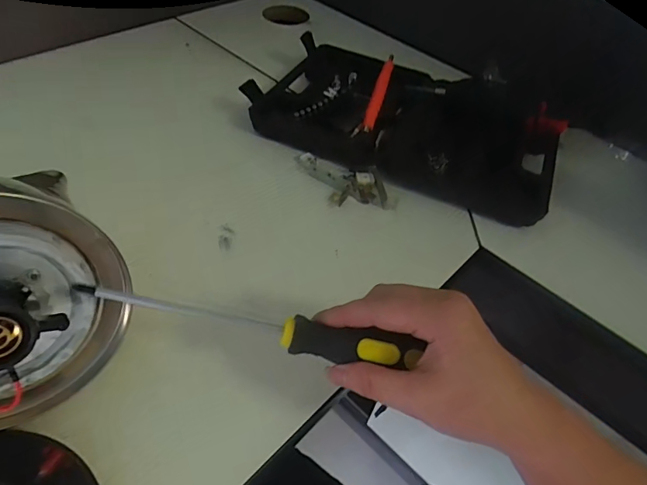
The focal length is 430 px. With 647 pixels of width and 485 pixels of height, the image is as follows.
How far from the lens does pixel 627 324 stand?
55.7 centimetres

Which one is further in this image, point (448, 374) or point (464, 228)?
point (464, 228)

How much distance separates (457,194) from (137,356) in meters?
0.345

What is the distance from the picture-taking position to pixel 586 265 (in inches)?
22.40

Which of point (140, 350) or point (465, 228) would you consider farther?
point (465, 228)

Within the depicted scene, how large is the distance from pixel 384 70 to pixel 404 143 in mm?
131

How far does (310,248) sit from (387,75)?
29.7 centimetres

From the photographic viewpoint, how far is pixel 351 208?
0.448 meters

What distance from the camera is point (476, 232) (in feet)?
1.454

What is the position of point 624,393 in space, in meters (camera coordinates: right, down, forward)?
(0.289, 0.145, 0.417)

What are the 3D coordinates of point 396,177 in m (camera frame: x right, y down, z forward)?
(0.083, -0.073, 0.492)

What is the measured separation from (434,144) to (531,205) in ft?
0.434

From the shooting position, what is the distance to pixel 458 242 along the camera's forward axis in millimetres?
434

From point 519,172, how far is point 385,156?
5.82 inches

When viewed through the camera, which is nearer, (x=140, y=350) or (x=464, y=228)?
(x=140, y=350)

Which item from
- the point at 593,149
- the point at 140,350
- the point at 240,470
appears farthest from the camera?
the point at 593,149

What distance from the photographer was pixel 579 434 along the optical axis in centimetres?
24.6

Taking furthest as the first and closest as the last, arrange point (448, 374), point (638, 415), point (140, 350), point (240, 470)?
point (638, 415) > point (140, 350) > point (240, 470) > point (448, 374)

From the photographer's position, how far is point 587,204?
0.535m

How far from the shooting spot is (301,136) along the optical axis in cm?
50.3

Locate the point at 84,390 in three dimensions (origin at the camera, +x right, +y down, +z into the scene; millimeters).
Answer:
(-162, 100, 294)

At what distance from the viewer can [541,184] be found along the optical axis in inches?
18.01

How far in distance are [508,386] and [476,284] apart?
0.255m
